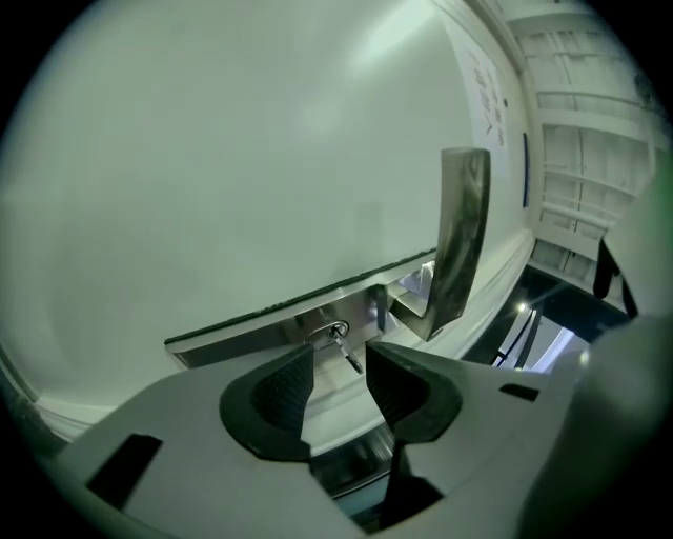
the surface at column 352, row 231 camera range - 110 mm
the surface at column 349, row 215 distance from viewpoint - 105 mm
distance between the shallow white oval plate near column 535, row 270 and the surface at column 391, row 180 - No shallow white oval plate in this image
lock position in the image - column 328, row 333
